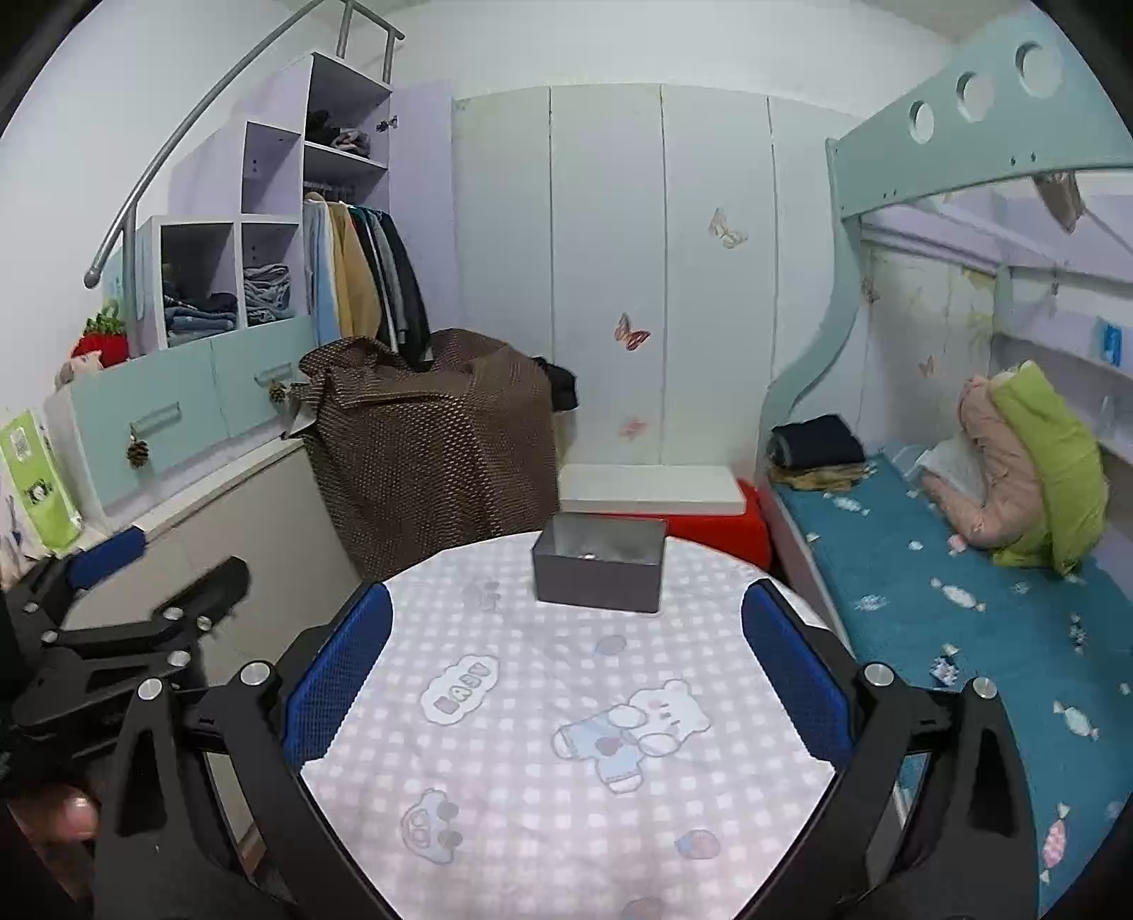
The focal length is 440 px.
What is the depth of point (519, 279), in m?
1.474
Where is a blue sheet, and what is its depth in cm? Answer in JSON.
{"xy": [903, 599], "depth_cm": 74.5}
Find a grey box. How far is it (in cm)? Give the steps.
Location: (592, 560)
Endpoints: (532, 555), (662, 567)
Span in pixels = √((662 - 532)² + (567 - 555)²) = 131 px
Actual span ≈ 13.9 cm
Distance from the camera = focal length × actual span / span in pixels = 440 × 13.9 / 131 = 46.7 cm
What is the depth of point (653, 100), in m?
1.138
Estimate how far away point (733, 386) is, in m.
1.491
